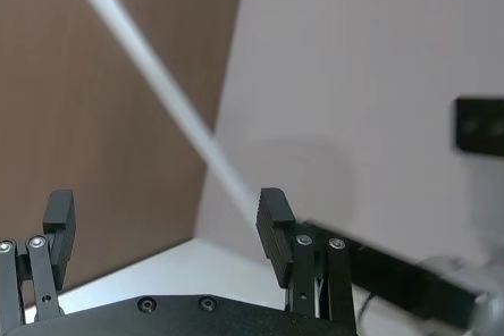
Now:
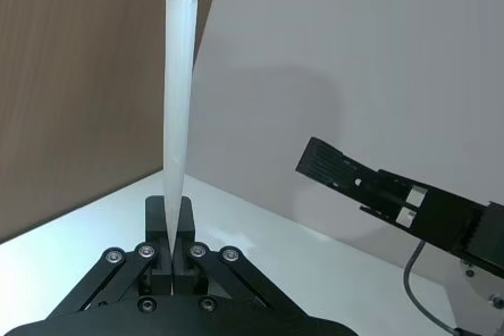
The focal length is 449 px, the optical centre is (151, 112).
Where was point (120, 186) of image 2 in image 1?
[145, 257]
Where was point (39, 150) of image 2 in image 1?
hidden
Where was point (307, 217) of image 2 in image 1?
hidden
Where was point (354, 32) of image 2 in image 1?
[356, 101]
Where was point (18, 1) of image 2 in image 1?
[37, 96]
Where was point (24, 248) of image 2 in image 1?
hidden
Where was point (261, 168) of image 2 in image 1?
hidden
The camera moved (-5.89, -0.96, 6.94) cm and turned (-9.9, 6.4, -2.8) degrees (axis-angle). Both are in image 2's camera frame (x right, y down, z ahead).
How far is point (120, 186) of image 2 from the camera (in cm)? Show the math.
Same point in image 1: (145, 257)
Lens distortion: small
Without the rotation = (145, 257) rotated by (9.9, -6.4, 2.8) degrees = (91, 174)
Shift in x = 91 - 120 = -29 px
Pixels from centre = 91 - 151 = -60 px
Depth = (focal length * move right - pixels from centre * move ahead) / shift = (449 * (-5.89) - (-60) * 6.94) / (-29) = (-2644.61 - (-416.4)) / (-29) = -2228.21 / (-29) = 76.8 cm
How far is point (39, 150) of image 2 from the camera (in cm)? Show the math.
Same point in image 1: hidden, so can't triangulate
Estimated depth: about 51.5 cm
